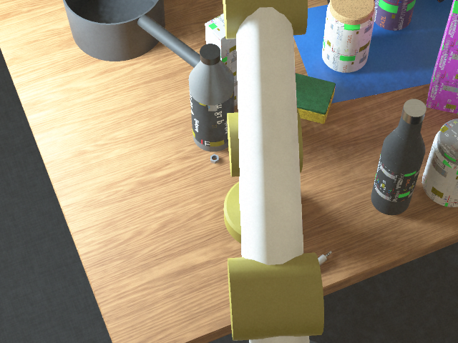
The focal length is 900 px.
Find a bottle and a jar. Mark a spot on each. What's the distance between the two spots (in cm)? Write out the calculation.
Bottle: at (211, 99), depth ≈ 132.5 cm
Jar: at (348, 33), depth ≈ 143.7 cm
Difference across the image ≈ 24.4 cm
Depth difference = 143.7 - 132.5 = 11.2 cm
Total distance = √(difference across the image² + depth difference²) = √(24.4² + 11.2²) = 26.8 cm
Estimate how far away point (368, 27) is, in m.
1.438
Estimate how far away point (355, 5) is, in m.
1.429
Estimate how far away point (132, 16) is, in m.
1.595
